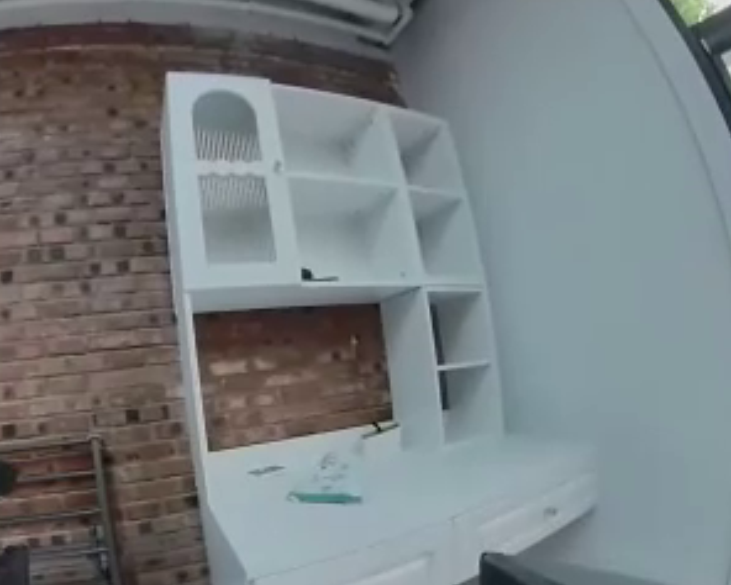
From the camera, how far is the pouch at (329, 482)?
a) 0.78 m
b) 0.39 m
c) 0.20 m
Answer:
a) 0.78 m
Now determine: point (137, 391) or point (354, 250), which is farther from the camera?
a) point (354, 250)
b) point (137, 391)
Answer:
a) point (354, 250)
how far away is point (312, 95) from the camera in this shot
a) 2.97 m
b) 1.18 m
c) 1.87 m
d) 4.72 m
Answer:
b) 1.18 m
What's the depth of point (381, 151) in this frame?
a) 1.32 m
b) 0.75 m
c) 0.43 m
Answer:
a) 1.32 m
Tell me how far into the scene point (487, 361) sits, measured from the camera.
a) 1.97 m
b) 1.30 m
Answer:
b) 1.30 m
